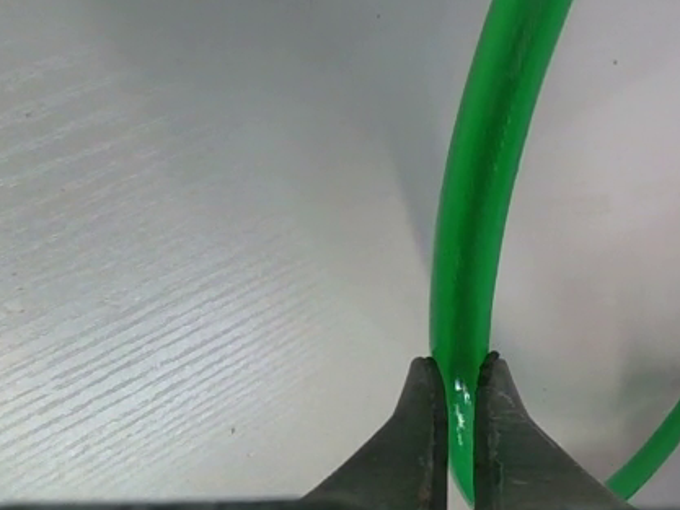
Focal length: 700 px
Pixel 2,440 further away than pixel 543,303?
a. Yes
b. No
b. No
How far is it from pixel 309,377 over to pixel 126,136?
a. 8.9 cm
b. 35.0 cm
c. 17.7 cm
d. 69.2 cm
a. 8.9 cm
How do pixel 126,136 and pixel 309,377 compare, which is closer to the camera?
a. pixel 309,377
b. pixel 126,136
b. pixel 126,136
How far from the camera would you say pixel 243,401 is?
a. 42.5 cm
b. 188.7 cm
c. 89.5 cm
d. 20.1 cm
d. 20.1 cm
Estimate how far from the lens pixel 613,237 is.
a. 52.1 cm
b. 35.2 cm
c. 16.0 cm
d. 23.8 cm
d. 23.8 cm
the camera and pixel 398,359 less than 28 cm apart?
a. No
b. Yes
b. Yes
